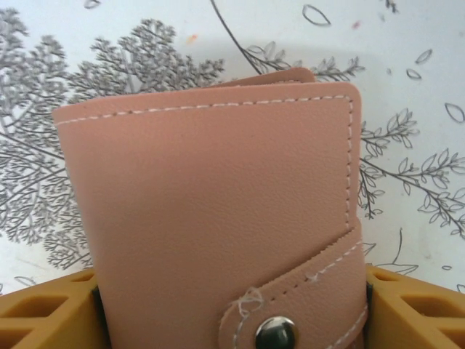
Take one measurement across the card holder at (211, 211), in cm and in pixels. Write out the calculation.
Physical size: about 6.2 cm
Edges: (82, 219), (357, 207)
Size in the image = sqrt((357 - 82)^2 + (219 - 207)^2) = 275 px
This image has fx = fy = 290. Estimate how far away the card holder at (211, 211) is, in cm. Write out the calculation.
Depth = focal length * physical size / size in the image = 290 * 6.2 / 275 = 6.5 cm
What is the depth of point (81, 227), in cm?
9.4
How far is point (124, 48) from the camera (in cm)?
8.3
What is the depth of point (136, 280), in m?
0.063
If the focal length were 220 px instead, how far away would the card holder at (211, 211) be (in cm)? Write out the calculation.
Depth = focal length * physical size / size in the image = 220 * 6.2 / 275 = 5.0 cm
